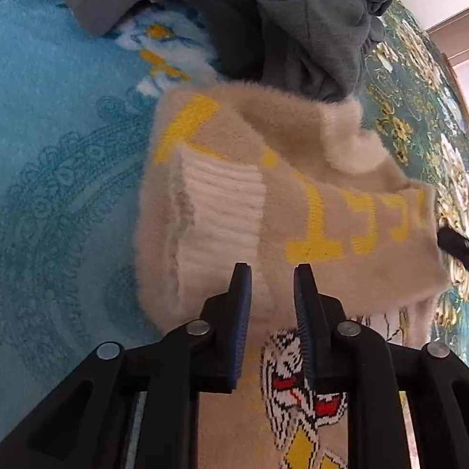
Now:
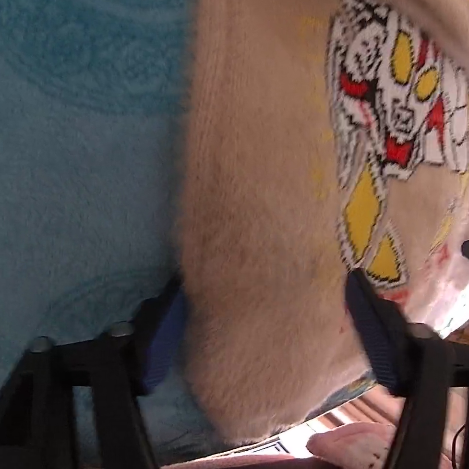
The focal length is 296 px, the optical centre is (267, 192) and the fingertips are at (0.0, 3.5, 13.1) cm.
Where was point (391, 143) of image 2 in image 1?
[321, 404]
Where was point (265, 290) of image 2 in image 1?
out of view
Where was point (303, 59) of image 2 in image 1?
[241, 386]
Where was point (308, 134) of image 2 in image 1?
[250, 429]
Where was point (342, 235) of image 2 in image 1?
out of view
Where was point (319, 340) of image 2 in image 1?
out of view
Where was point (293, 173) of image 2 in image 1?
[241, 454]
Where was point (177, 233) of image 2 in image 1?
out of view
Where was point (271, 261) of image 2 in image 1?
out of view
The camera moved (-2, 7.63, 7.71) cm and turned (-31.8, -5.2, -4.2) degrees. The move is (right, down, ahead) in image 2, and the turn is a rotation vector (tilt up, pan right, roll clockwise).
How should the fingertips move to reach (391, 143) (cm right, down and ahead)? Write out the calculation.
Match in image 1: (321, 404)
Lens distortion: too large to triangulate
Depth by eye ≈ 16.0 cm
Right of the camera ≈ 7.3 cm
Down from the camera ≈ -2.9 cm
From the fingertips = (right, down, depth) − fingertips = (7.3, -2.9, 16.0) − (0.0, 3.5, 13.1) = (7.3, -6.4, 2.9) cm
Between the fingers? no
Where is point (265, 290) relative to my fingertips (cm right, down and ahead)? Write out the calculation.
Match in image 1: out of view, so can't triangulate
Depth by eye ≈ 13.1 cm
Right of the camera ≈ -0.1 cm
Down from the camera ≈ 4.5 cm
From the fingertips = (right, down, depth) − fingertips = (-0.1, 4.5, 13.1) − (0.0, 3.5, 13.1) = (-0.1, 1.0, 0.0) cm
Between the fingers? yes
